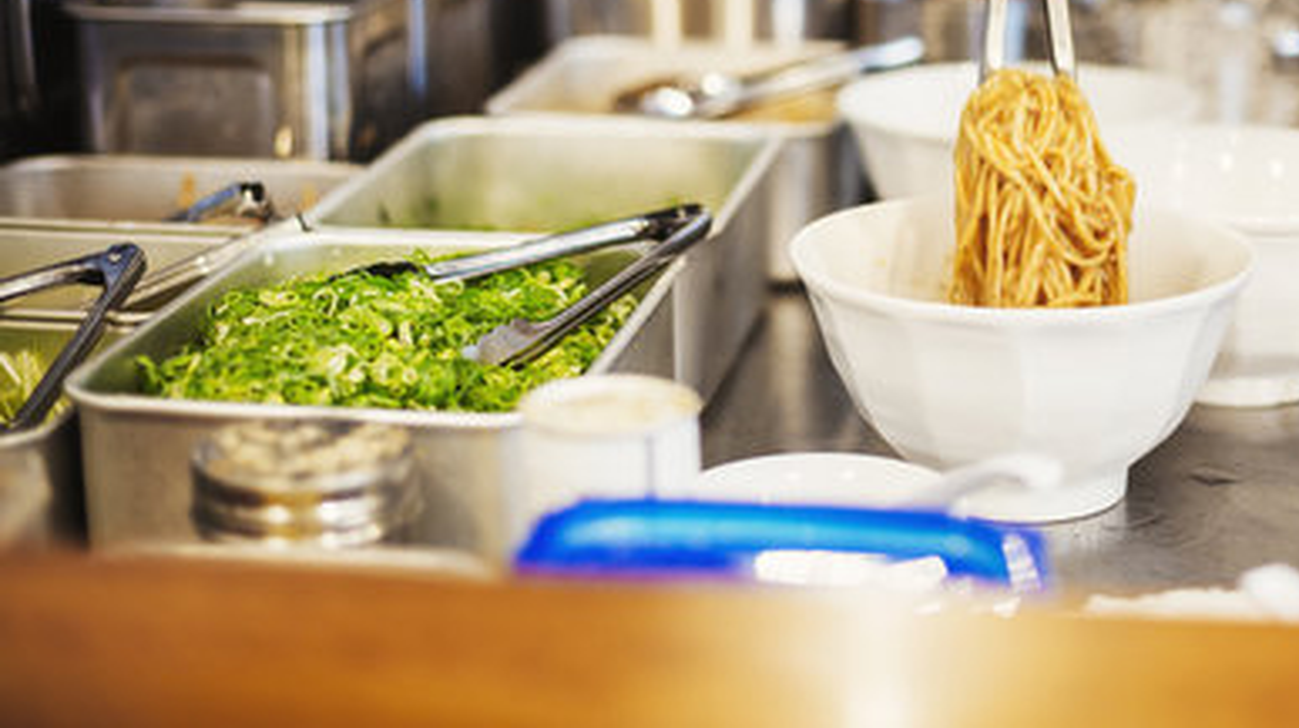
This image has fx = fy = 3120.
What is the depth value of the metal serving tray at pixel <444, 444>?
Its depth is about 1.25 metres.

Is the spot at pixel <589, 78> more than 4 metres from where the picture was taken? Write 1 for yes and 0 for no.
0

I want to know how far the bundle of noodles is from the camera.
I'd say 1.44 metres.

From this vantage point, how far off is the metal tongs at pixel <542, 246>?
Estimated at 1.50 metres.

